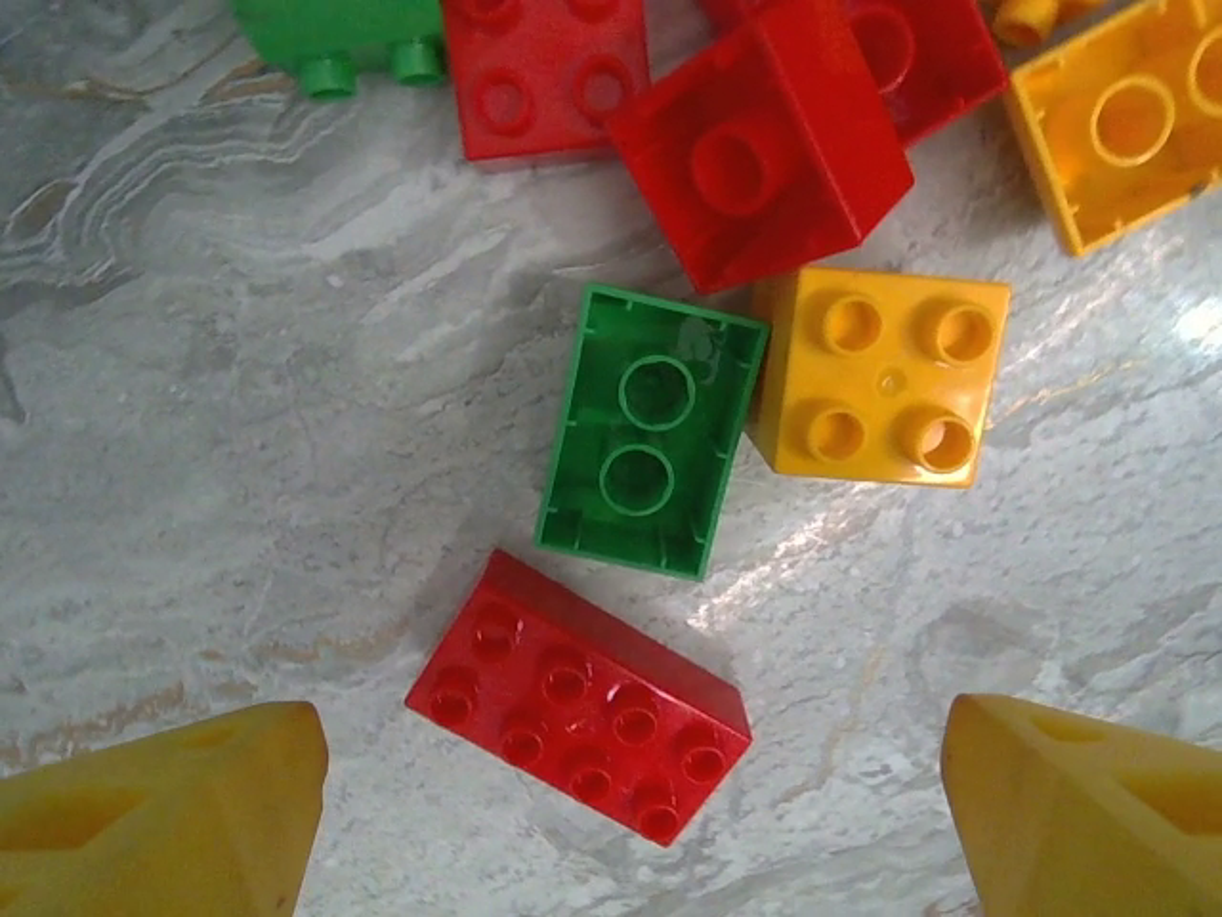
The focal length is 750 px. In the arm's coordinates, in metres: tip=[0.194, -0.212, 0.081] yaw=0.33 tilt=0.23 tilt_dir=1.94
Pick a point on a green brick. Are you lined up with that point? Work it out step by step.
Green brick: pixel (663, 371)
Where the gripper would land: (633, 556)
Error right in the picture: about 0.005 m
Error up in the picture: about 0.040 m
Picture right, in the arm's axes = (cos(yaw), sin(yaw)) = (cos(0.33), sin(0.33)) = (0.946, 0.324)
Picture up, in the arm's axes = (-sin(yaw), cos(yaw)) = (-0.324, 0.946)
Move = error right * picture right + error up * picture up = 0.005 * (0.946, 0.324) + 0.040 * (-0.324, 0.946) = (-0.008, 0.039) m
Goal = tip + move = (0.194, -0.212) + (-0.008, 0.039) = (0.186, -0.173) m
Length of the move = sqrt((-0.008)^2 + 0.039^2) = 0.040 m
Lined up (within 0.02 m)? 0.040 >= 0.02, so no
